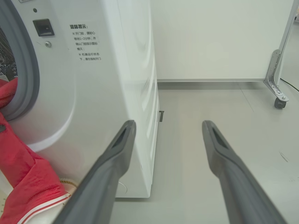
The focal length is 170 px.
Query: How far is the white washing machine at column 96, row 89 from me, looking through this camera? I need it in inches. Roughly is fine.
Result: 10 in
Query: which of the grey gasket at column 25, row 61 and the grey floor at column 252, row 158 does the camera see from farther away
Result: the grey floor
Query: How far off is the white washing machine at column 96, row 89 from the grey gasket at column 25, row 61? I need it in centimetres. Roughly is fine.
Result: 11 cm
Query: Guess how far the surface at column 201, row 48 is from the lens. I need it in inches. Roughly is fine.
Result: 31 in
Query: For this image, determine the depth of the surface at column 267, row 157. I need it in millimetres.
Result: 562 mm
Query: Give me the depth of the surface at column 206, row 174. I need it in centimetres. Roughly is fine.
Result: 53 cm
